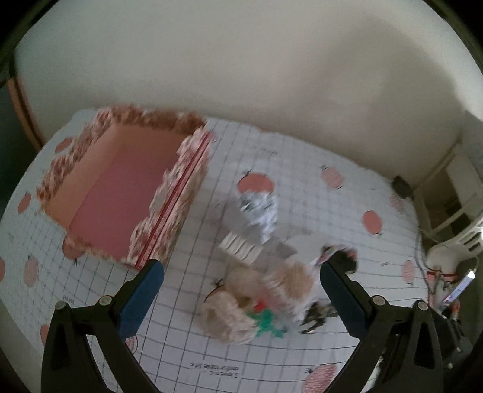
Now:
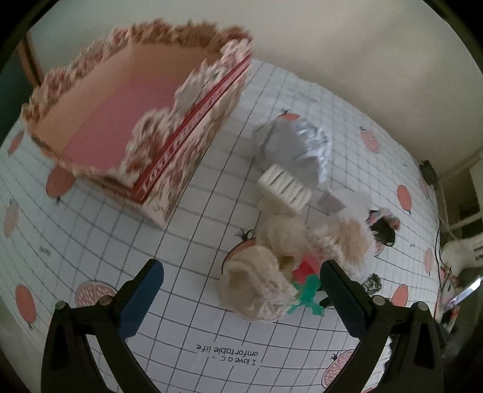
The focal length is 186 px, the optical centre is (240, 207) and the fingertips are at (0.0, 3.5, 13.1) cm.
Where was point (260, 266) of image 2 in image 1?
[222, 305]
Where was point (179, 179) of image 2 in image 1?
[165, 249]
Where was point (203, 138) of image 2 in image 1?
[178, 217]
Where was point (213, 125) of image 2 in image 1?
[185, 204]
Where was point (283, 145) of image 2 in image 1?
[234, 217]
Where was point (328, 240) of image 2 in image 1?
[273, 283]
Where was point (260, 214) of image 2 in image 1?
[228, 266]
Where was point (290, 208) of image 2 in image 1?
[243, 263]
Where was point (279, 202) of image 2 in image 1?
[235, 260]
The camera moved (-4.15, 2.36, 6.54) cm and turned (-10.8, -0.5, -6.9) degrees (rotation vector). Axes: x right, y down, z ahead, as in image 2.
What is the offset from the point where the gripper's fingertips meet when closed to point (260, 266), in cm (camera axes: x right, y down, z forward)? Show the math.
In image 1: (222, 305)
Lens distortion: too large to triangulate
Estimated depth ≈ 13.5 cm
Right of the camera = (x - centre x) × depth / focal length = (260 - 240) × 13.5 / 186 = 1.5 cm
Down from the camera = (y - centre y) × depth / focal length = (266 - 207) × 13.5 / 186 = 4.3 cm
Offset = (right, down, depth) - fingertips = (1.5, 4.3, 13.5) - (0.0, 3.5, 13.1) = (1.5, 0.8, 0.4) cm
Would the fingertips close on that exact spot? maybe
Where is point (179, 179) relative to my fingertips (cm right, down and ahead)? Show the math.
In image 1: (165, 249)
Lens distortion: too large to triangulate
Estimated depth ≈ 15.8 cm
Right of the camera ≈ -5.4 cm
Down from the camera ≈ -2.5 cm
Offset = (right, down, depth) - fingertips = (-5.4, -2.5, 15.8) - (0.0, 3.5, 13.1) = (-5.4, -6.0, 2.7) cm
Would the fingertips close on that exact spot? no
